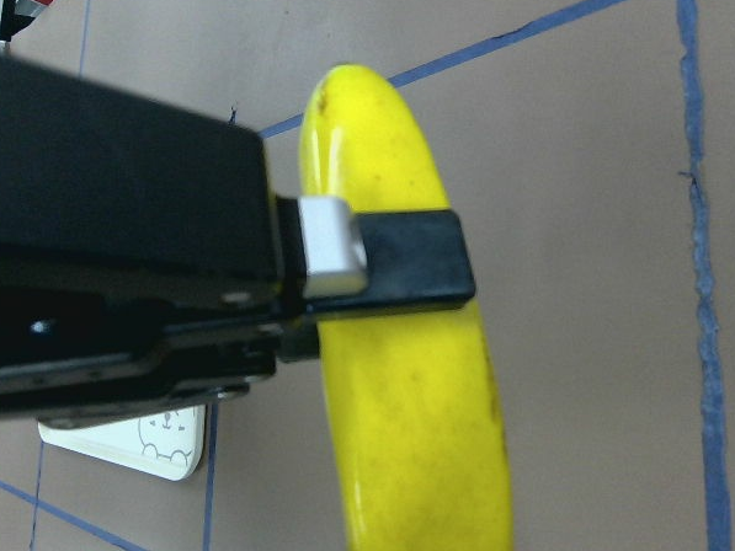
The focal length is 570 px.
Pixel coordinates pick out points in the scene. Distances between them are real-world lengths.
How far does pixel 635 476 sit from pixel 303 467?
0.800 feet

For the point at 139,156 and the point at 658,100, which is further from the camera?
the point at 658,100

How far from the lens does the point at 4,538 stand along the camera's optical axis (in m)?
0.823

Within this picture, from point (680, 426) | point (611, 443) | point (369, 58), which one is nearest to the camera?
point (680, 426)

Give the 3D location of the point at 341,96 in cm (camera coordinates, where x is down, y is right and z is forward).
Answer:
(-4.3, -0.6, 13.8)

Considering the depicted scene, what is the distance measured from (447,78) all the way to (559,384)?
215mm

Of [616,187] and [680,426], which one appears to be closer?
[680,426]

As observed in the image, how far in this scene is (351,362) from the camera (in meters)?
0.122

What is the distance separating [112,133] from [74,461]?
0.744 metres

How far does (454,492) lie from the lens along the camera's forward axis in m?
0.115

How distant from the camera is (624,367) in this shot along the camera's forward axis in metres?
0.289

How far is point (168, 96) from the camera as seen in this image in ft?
2.153

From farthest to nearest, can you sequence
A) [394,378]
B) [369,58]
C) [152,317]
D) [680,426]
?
[369,58] → [680,426] → [394,378] → [152,317]

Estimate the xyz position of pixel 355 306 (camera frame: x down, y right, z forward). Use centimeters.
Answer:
(0.6, -0.2, 11.1)

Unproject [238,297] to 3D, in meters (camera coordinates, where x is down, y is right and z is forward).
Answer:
(0.003, -0.020, 0.090)

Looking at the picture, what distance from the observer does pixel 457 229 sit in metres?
0.114

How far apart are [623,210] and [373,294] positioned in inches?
9.23

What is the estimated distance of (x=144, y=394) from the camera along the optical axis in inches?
5.11

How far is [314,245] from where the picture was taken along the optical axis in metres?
0.100

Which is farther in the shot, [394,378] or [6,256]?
[394,378]

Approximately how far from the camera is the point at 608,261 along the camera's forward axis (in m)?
0.301

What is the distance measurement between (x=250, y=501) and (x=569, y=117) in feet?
1.243

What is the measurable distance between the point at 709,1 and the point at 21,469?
3.088 ft
